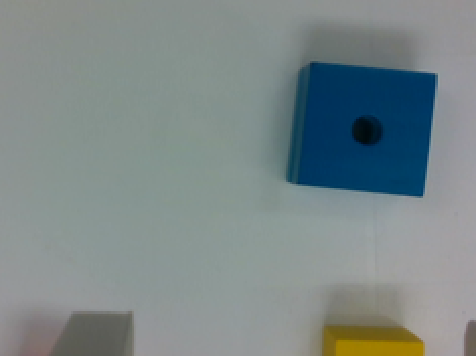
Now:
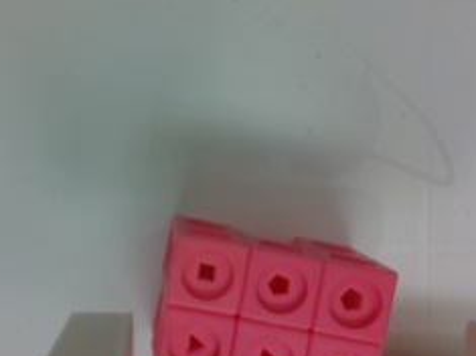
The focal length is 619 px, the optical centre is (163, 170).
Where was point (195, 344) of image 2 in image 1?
out of view
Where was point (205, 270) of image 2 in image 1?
out of view
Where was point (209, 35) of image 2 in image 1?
[32, 267]
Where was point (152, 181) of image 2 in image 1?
[3, 344]
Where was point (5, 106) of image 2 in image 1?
out of view
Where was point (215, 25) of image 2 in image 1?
[35, 261]
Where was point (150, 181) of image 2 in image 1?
[2, 344]
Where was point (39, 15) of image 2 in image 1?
out of view
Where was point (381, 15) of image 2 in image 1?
[121, 254]
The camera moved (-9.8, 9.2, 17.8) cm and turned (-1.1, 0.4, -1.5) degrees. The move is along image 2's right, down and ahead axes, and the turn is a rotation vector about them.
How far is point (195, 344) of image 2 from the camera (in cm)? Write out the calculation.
Match in image 1: out of view, so can't triangulate
Estimated depth ≈ 16.7 cm
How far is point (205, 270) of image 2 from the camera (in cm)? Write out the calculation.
Match in image 1: out of view, so can't triangulate
Estimated depth ≈ 16.7 cm
